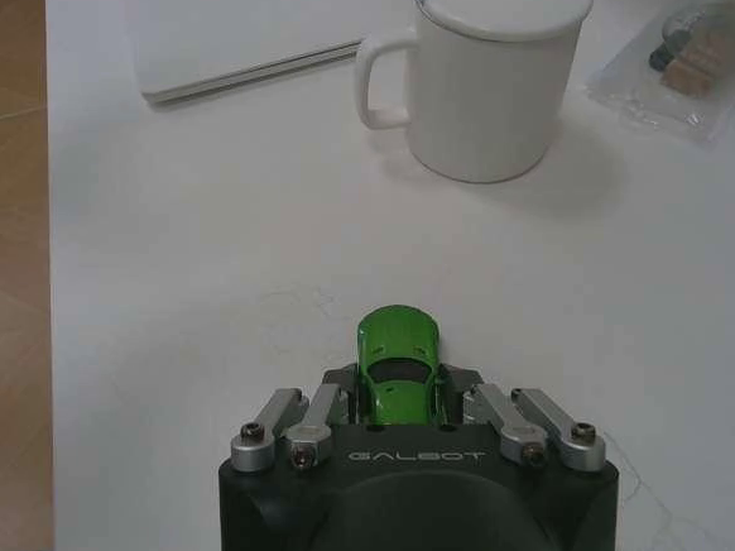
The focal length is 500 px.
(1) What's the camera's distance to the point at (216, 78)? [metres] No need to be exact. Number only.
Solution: 0.34
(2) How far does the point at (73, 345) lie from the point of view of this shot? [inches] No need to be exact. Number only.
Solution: 10
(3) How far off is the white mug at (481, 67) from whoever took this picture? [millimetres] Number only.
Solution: 230
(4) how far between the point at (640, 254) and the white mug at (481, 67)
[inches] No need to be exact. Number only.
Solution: 5
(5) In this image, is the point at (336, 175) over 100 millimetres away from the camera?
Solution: Yes
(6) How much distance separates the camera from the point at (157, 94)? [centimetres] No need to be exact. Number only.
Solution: 33
